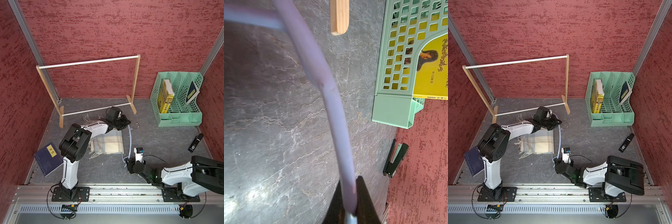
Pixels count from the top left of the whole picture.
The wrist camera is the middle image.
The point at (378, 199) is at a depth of 461 mm.
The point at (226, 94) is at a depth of 110 mm.
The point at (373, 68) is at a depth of 293 mm.
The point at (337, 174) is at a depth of 240 mm.
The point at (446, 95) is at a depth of 235 mm.
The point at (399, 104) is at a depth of 277 mm.
